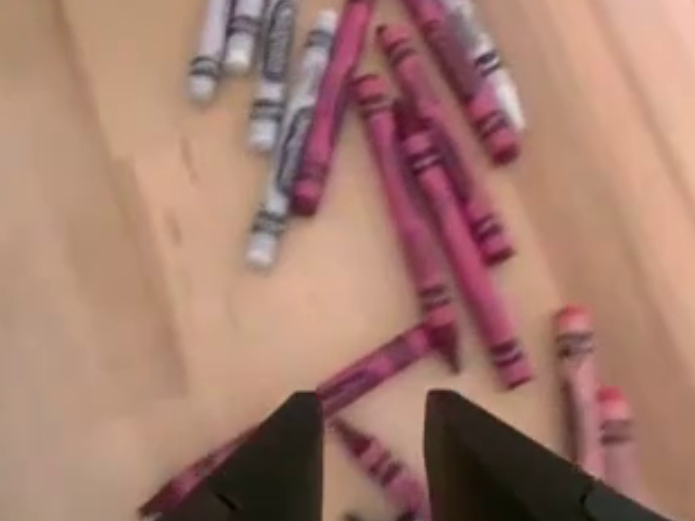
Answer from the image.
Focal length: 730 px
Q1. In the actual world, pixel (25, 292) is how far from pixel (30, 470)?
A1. 4.9 centimetres

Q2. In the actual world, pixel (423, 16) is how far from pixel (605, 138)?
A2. 6.8 centimetres

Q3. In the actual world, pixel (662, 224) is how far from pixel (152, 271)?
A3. 15.3 centimetres

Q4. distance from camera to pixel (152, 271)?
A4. 20.6 centimetres

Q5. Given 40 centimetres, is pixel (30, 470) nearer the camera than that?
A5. yes

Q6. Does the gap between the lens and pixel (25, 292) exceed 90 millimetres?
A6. yes

